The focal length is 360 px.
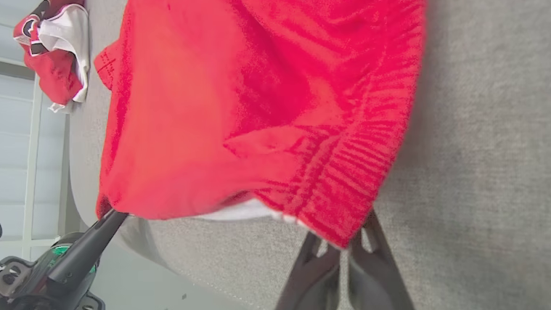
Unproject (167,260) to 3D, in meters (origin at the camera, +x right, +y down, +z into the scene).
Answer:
(-0.079, 0.078, 0.286)

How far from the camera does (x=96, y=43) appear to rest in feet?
1.435

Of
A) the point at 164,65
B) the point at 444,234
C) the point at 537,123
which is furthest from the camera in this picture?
the point at 164,65

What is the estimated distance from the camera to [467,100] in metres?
0.088

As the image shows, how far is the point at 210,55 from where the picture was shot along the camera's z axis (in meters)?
0.156

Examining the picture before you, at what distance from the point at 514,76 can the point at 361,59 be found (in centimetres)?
4.4

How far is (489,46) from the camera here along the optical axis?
0.272 ft

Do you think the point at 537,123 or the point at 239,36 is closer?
the point at 537,123

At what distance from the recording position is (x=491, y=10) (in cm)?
8.3

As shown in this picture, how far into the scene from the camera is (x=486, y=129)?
84 mm

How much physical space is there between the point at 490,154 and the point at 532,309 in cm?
3.9

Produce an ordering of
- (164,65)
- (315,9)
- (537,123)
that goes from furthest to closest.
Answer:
(164,65) > (315,9) > (537,123)

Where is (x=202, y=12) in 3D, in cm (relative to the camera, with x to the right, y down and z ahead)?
(-3.1, -6.2, 16.1)

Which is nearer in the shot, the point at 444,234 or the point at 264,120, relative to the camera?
the point at 444,234

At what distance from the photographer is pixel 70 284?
0.305m

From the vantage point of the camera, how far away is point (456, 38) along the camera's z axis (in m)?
0.090

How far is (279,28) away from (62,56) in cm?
41.4

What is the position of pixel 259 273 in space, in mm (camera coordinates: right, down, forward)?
(-7, 57, 177)

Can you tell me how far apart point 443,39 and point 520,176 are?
4.3 centimetres

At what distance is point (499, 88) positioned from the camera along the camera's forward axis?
0.081 metres

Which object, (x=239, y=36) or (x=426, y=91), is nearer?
(x=426, y=91)

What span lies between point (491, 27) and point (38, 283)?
1.115 ft

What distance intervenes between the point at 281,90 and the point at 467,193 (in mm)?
71
